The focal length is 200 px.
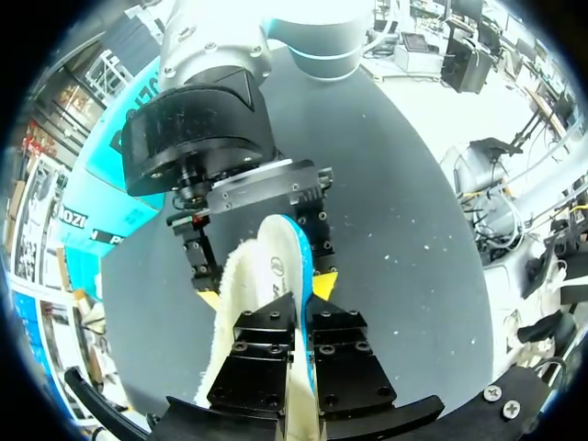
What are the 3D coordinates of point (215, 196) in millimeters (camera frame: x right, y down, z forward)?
(-54, -19, 117)

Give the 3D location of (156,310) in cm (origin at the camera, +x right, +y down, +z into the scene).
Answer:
(-19.3, 11.5, 19.2)

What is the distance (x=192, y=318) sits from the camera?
0.181 meters

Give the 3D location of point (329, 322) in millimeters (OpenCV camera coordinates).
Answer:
(14, 44, 80)

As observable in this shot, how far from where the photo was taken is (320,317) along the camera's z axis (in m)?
0.084

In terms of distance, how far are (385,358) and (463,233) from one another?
15.1 centimetres

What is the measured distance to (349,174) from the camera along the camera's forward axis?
19.7cm

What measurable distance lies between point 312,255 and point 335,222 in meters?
0.064

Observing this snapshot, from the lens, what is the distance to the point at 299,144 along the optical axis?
220mm

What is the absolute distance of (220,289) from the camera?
0.138 m

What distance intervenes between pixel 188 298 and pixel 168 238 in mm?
88

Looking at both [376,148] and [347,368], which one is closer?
[347,368]

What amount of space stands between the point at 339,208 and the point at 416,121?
134.3 centimetres

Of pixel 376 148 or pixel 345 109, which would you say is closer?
pixel 376 148

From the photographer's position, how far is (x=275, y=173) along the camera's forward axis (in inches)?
4.39

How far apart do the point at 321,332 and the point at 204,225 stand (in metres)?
0.126

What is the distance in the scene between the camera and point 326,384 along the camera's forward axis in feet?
0.160

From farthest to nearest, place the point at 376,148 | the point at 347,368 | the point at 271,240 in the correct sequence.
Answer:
the point at 376,148
the point at 271,240
the point at 347,368

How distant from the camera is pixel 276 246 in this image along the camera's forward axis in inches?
5.01

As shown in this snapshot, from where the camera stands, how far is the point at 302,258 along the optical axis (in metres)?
0.108

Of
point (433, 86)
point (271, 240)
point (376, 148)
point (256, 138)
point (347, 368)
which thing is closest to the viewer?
point (347, 368)

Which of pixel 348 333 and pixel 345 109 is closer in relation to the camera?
pixel 348 333

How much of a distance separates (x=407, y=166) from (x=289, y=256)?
0.554ft
